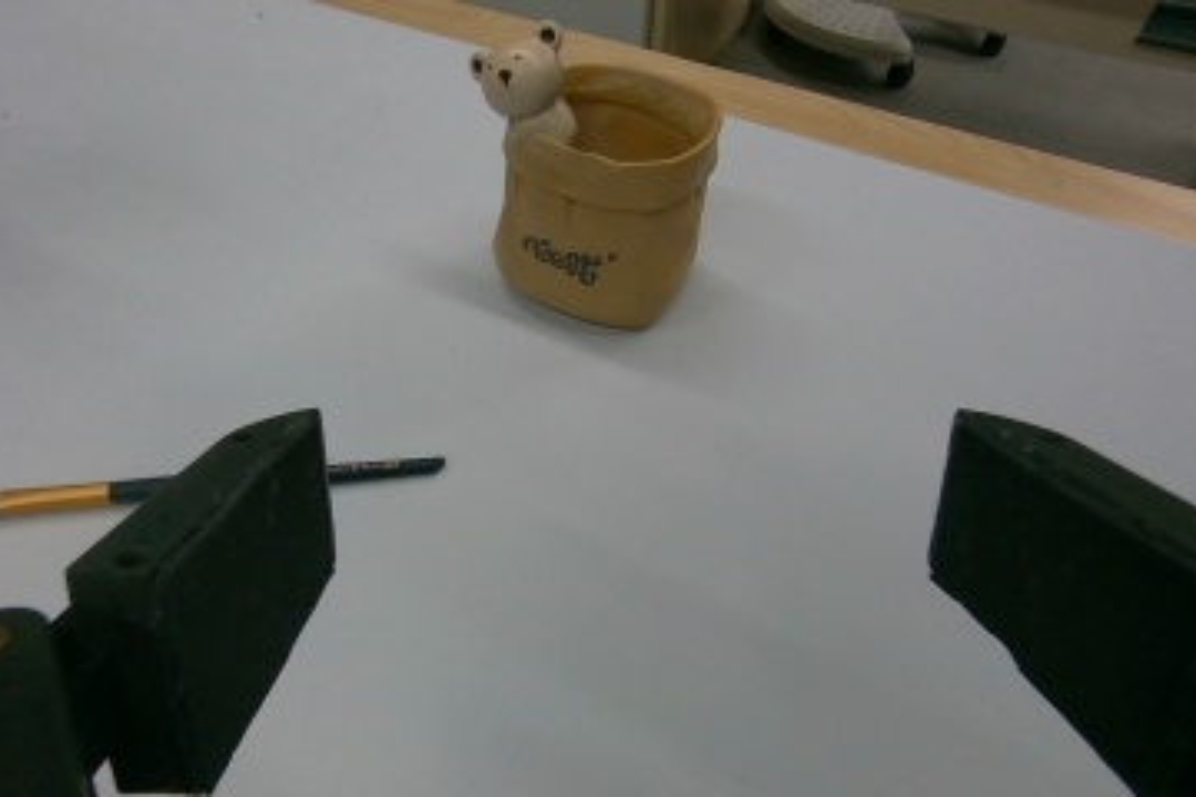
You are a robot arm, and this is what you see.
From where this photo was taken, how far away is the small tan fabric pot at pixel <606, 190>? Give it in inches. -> 9.6
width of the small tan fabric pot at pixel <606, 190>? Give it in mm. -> 71
